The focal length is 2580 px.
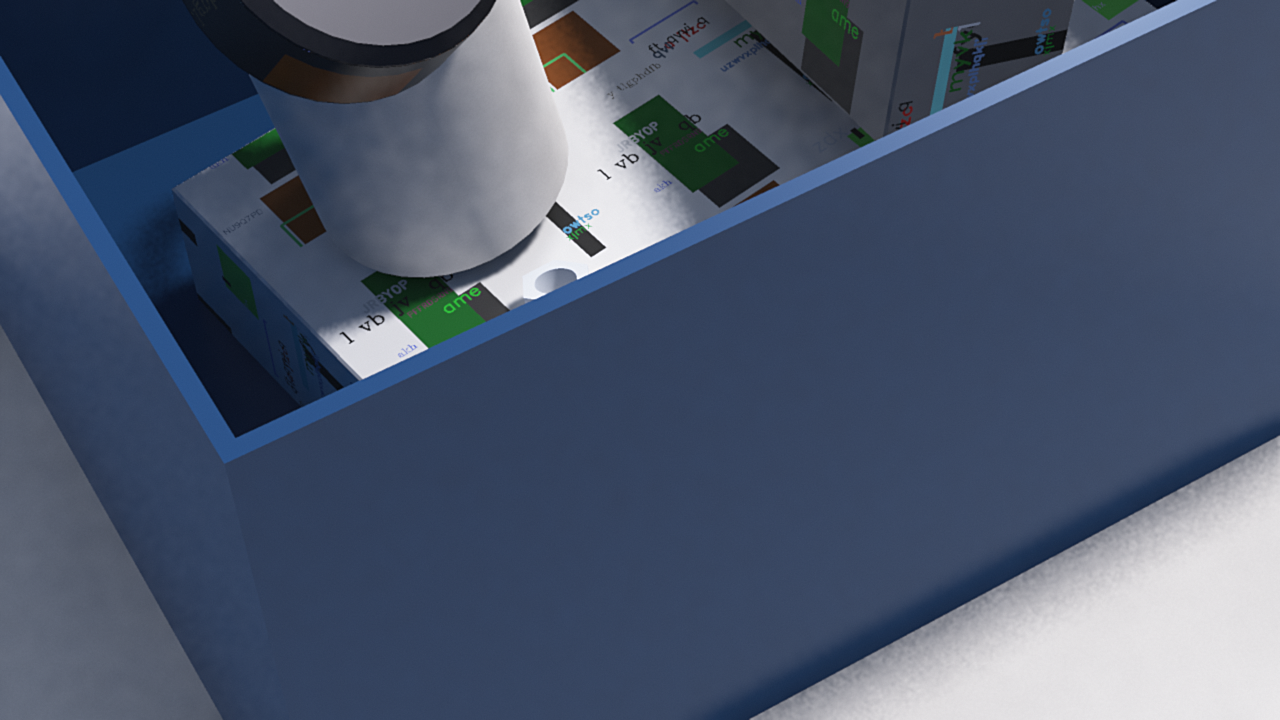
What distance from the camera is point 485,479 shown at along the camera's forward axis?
58.2cm

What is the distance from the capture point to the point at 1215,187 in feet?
2.18

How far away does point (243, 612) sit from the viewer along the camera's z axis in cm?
60.0

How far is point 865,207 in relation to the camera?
1.922 ft

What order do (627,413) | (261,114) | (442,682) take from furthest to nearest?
(261,114) → (442,682) → (627,413)

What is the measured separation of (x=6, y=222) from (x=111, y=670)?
142 mm

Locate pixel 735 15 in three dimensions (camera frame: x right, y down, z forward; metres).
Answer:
(0.031, -0.111, 0.832)

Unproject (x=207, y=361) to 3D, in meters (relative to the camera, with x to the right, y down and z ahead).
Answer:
(-0.137, 0.000, 0.820)

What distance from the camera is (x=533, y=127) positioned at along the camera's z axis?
74.3 cm

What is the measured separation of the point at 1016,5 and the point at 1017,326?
113 millimetres

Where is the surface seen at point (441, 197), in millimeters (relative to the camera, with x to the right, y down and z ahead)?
(-56, -46, 732)

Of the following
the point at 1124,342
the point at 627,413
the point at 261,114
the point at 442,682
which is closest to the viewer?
the point at 627,413

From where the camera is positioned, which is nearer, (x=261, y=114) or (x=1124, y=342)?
(x=1124, y=342)

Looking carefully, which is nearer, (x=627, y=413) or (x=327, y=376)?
(x=627, y=413)

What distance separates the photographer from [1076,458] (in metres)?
0.73

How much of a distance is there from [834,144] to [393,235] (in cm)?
14.4

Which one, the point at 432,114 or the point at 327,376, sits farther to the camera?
the point at 327,376

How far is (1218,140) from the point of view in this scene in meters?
0.65

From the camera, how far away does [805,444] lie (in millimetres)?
646

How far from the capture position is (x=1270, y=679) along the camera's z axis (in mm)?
744

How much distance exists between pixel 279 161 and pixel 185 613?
0.515ft

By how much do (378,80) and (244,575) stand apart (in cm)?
14.8

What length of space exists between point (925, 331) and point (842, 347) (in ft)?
0.09
